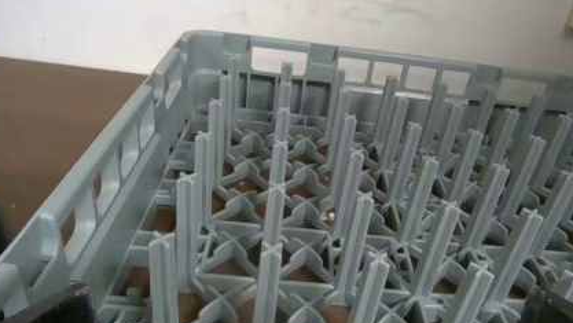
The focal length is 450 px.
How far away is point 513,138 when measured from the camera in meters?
0.50

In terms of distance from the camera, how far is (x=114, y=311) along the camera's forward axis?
0.27m

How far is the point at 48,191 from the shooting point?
1.274ft

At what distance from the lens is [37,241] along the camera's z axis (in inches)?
8.17

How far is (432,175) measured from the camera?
1.084 feet

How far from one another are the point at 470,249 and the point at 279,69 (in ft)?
0.95

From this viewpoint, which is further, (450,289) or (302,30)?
(302,30)

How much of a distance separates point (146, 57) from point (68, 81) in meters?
0.10

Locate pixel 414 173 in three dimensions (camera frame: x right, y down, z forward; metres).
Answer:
(0.131, 0.013, 0.452)

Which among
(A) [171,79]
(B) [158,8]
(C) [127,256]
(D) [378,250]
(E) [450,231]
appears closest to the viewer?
(E) [450,231]

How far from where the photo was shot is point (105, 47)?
0.61 meters

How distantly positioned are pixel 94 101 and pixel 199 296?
344 millimetres

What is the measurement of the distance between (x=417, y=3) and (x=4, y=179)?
48.6cm

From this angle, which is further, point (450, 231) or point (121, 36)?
point (121, 36)

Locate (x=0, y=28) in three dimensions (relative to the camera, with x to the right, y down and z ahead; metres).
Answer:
(-0.380, -0.178, 0.603)

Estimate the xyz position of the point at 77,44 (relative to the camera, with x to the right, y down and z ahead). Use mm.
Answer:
(-281, -158, 609)

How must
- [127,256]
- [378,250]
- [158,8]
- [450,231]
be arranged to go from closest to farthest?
[450,231]
[127,256]
[378,250]
[158,8]

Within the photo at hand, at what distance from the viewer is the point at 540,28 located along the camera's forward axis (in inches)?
21.74

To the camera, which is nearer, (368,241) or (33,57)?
(368,241)

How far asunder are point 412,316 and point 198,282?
0.14m

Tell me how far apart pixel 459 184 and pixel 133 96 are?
0.28 metres

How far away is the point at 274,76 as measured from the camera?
0.51 meters

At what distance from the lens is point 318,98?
20.29 inches
